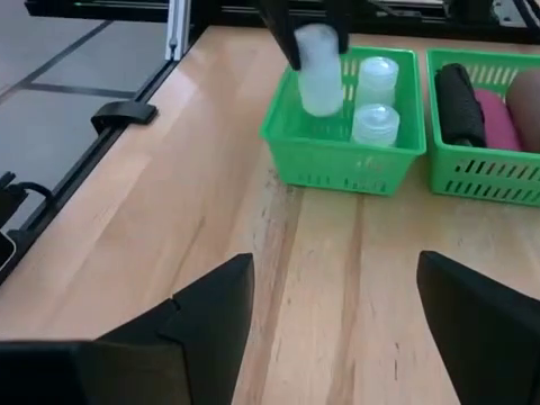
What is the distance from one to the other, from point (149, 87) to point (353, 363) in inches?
13.79

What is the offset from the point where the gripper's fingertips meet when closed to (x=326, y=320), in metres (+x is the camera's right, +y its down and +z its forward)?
(0.014, 0.050, 0.103)

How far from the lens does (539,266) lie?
0.223 metres

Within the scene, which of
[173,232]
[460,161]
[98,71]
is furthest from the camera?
[98,71]

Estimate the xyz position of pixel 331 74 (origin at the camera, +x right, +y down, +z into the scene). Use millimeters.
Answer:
(45, -93, 262)

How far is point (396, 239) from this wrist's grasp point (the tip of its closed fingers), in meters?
0.154

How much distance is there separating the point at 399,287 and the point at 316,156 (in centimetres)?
10.2

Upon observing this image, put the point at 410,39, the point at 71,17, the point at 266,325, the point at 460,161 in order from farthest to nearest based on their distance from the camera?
the point at 71,17
the point at 410,39
the point at 460,161
the point at 266,325

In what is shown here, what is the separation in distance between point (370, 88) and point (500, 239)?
0.149 meters

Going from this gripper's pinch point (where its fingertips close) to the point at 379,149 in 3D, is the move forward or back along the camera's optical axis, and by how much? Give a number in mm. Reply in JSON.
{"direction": "forward", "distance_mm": 122}

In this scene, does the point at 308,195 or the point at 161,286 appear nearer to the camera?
the point at 161,286

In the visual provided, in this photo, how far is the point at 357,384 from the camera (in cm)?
18.5

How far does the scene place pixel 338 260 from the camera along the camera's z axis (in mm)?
238

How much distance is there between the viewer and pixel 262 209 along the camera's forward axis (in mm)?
274

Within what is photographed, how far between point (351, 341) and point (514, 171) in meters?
0.156

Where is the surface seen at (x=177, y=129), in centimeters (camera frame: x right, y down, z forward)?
(-8.7, -6.8, 35.0)

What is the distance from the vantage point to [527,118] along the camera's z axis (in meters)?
0.250

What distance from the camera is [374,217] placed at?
0.856 feet

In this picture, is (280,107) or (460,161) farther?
(280,107)

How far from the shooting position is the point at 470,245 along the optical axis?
0.780 ft

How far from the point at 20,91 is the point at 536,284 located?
248.2cm

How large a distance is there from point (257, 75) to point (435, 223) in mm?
261

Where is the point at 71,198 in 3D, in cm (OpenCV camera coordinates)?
(-15.5, -0.3, 29.6)

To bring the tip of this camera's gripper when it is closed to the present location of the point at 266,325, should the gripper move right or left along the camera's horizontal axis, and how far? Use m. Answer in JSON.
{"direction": "left", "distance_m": 0.022}

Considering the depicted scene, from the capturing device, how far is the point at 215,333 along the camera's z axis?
73mm

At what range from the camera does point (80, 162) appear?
1.072 ft

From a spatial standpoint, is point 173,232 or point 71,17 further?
point 71,17
